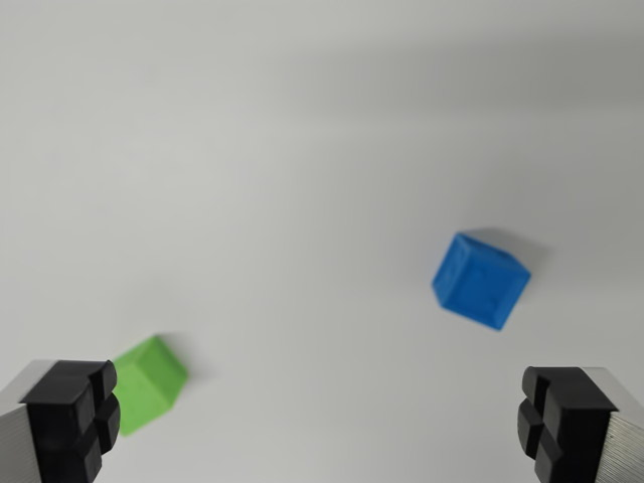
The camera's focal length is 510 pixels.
- Between point (62, 292) and point (238, 385), how far is it? Report lengths in cm.
- ~18.8 cm.
- From where this photo was taken, how far away is point (505, 222)? Report lengths in cm.
- ~45.1 cm.
- how far away is point (505, 222) from point (513, 345)
Report lengths in cm.
- ~12.0 cm.
- What's the distance to point (238, 385) from the camera position? Report lengths in cm.
- ~50.4 cm.
- depth of point (62, 292)
Report lengths in cm.
- ~48.3 cm.
